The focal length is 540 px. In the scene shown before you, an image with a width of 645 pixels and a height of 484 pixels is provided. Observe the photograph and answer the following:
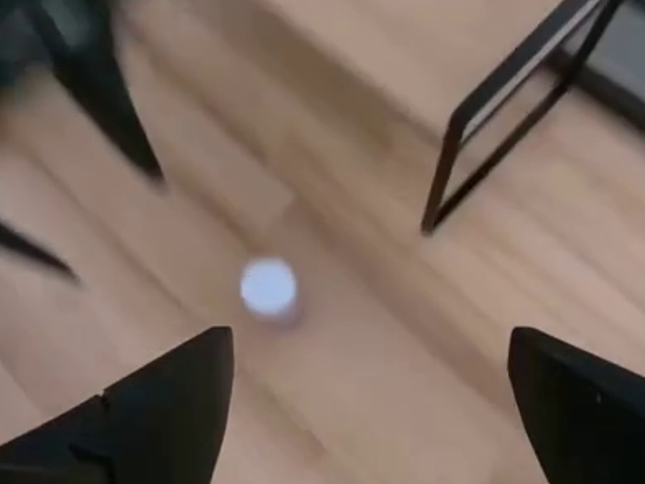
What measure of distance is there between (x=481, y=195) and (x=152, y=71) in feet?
1.106

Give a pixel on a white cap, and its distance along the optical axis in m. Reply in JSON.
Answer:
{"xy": [269, 287], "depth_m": 0.371}

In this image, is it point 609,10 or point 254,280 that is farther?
point 609,10

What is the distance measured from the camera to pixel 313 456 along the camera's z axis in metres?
0.406

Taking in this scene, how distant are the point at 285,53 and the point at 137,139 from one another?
0.319 m

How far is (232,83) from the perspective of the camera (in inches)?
20.49

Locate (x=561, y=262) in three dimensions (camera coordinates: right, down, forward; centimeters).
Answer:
(20.0, 1.7, 44.4)

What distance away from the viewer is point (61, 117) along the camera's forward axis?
520 millimetres

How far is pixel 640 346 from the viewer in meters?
0.418

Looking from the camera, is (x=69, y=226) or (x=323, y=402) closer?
(x=323, y=402)

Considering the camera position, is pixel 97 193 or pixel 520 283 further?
pixel 97 193

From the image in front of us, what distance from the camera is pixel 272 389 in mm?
424

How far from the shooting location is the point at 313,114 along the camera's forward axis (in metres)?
0.504

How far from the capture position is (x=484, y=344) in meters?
0.425

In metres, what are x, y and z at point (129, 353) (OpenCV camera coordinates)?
(-0.160, 0.092, 0.441)

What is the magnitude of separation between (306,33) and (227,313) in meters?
0.228

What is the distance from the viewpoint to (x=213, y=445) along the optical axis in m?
0.092

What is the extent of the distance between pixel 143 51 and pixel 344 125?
0.219 meters
